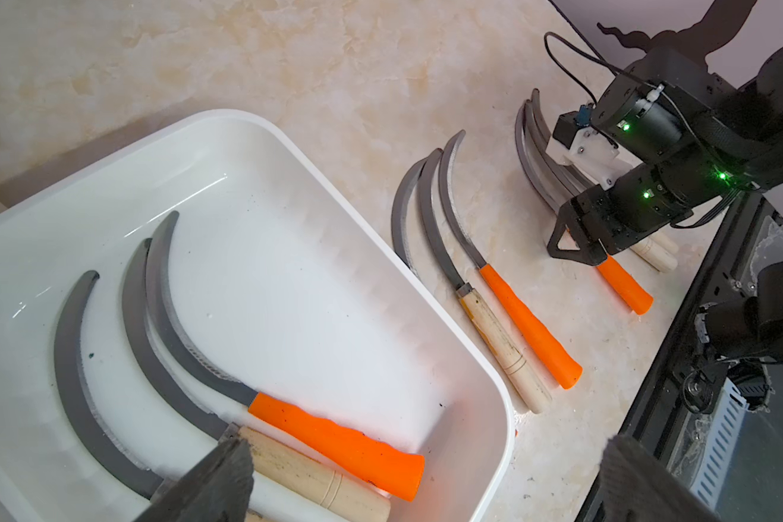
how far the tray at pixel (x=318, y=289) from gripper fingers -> about 11.2 inches
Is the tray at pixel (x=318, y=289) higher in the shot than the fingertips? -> yes
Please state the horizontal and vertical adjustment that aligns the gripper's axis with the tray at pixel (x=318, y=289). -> 3.7 inches to the left, 4.6 inches down
